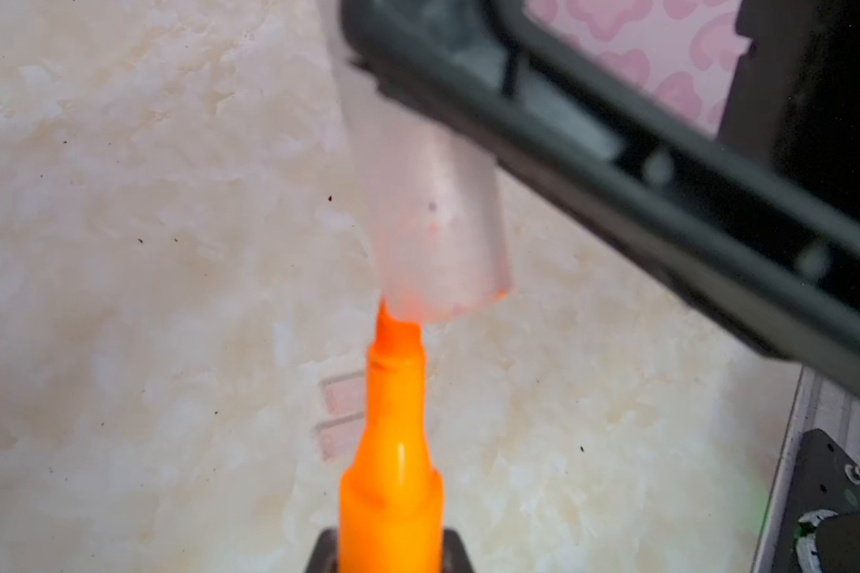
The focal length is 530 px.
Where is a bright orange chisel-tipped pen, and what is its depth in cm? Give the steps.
Location: (376, 536)
Endpoints: (339, 515), (441, 518)
Size in pixels = √((441 − 339)² + (518 − 515)²) = 102 px
Physical size ≈ 1.3 cm
Distance from the camera = focal length × physical size ÷ size in pixels = 530 × 1.3 ÷ 102 = 6.8 cm
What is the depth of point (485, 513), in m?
0.279
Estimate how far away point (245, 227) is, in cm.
31.0
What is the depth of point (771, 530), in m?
0.345
